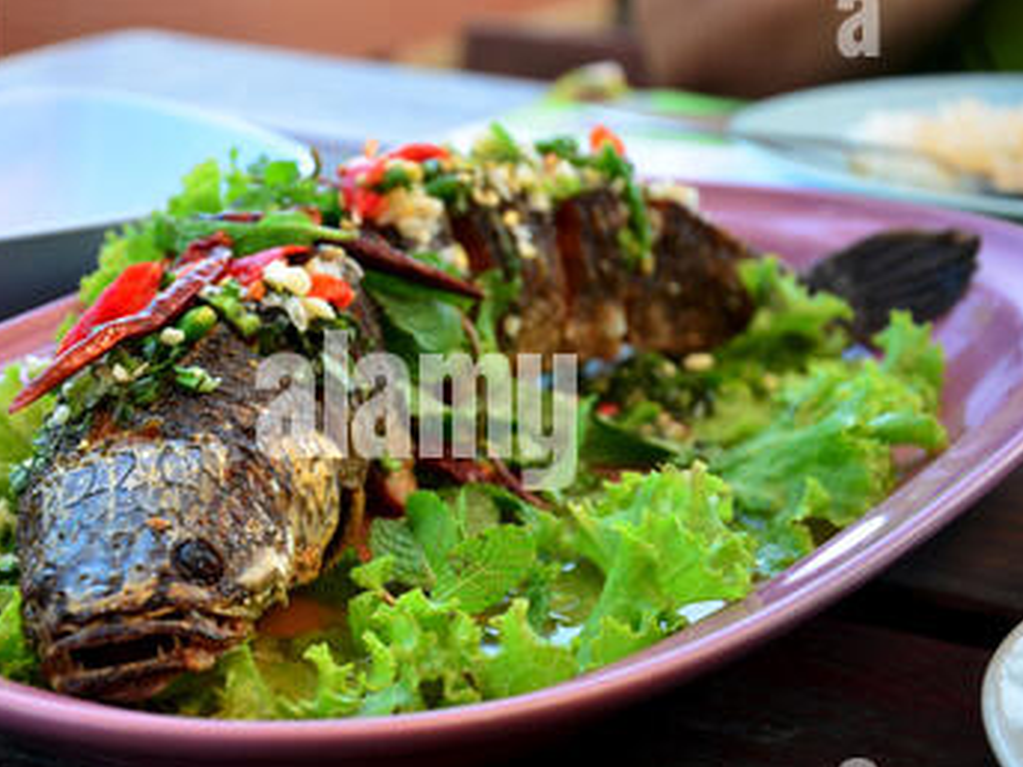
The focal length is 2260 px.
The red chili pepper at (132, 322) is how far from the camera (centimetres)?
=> 49.5 cm
